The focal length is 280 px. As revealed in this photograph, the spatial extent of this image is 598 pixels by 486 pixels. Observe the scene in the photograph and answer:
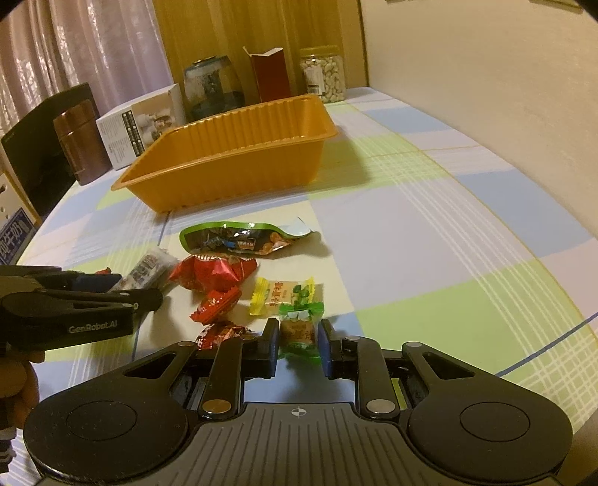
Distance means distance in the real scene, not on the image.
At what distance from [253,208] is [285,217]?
4.3 cm

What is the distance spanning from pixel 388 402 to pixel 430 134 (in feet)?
1.425

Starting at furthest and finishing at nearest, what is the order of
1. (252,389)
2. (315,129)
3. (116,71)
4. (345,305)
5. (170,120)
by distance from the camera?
(116,71)
(170,120)
(315,129)
(345,305)
(252,389)

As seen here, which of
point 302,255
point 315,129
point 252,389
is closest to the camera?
point 252,389

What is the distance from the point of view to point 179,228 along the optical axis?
296 millimetres

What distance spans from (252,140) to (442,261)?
351 mm

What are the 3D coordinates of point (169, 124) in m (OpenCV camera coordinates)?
(-0.265, -0.276, 0.487)

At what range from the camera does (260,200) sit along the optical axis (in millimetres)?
303

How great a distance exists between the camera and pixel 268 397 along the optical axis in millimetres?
149

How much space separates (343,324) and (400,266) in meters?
0.067

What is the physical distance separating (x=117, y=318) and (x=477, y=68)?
0.503 m

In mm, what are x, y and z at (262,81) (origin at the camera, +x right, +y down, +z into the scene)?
(-74, -364, 494)

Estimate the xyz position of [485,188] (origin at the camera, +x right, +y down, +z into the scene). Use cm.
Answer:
(21.1, -7.8, 25.9)

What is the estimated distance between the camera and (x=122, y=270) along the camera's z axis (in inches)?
10.35

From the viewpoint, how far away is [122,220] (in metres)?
0.345

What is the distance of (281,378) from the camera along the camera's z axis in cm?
15.7

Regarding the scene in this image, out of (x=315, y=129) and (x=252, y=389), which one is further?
(x=315, y=129)

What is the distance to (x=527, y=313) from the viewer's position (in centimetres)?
14.9

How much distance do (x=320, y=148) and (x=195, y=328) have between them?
205 mm

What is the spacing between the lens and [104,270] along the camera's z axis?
0.243m

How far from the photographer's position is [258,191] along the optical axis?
0.315m

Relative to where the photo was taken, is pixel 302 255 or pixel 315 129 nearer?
pixel 302 255

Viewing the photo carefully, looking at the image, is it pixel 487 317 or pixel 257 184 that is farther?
pixel 257 184
